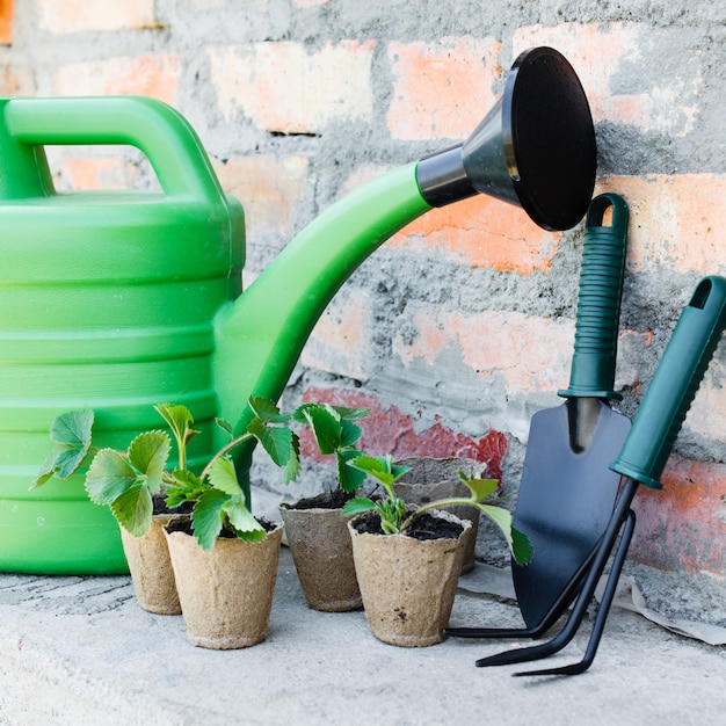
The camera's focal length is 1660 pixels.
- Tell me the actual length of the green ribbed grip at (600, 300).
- 12.7 centimeters
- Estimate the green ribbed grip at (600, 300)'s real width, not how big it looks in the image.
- 2.5 centimeters
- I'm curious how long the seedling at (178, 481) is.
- 15.5 centimeters
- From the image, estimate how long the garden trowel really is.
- 27.3 centimeters
